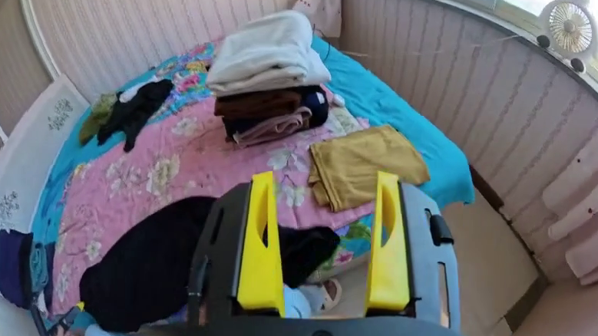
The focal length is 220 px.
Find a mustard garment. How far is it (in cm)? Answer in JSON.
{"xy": [343, 173], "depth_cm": 58.4}
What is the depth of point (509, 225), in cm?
103.0
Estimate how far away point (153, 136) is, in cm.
84.2
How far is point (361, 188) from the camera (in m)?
0.559
